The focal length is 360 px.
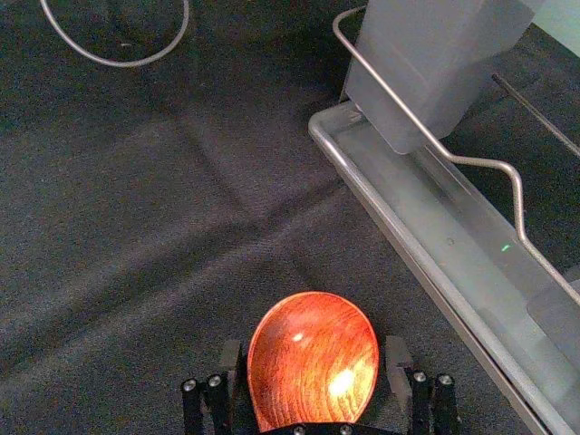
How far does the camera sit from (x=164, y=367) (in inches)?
7.20

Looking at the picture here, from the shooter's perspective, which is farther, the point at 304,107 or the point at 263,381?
the point at 304,107

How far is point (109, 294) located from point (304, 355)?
0.367 ft

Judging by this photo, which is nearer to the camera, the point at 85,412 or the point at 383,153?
the point at 85,412

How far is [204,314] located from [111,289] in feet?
0.177

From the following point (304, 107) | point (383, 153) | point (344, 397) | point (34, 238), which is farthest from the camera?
point (304, 107)

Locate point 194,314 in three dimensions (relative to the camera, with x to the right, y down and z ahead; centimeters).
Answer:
(-5.2, 5.3, 19.5)

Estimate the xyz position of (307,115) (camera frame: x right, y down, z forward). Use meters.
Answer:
(0.013, -0.076, 0.264)

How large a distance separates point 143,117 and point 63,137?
0.053 m

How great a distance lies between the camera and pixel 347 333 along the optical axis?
176 millimetres

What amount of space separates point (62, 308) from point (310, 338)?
0.134 meters

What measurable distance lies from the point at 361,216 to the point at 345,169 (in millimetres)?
32

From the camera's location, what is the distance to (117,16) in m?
0.290

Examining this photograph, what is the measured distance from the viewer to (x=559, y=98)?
31.5 centimetres

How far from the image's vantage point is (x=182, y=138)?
0.802 ft

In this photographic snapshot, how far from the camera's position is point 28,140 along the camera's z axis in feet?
0.766

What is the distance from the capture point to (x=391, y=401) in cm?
18.4

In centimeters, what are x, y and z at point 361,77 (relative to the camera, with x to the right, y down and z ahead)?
(4.1, -8.1, 20.3)

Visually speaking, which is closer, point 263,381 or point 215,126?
point 263,381

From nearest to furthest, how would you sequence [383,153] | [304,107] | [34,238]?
[34,238] → [383,153] → [304,107]

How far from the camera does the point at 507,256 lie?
0.217 meters

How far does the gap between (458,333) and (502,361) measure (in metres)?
0.025

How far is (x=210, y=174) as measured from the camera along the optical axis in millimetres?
234
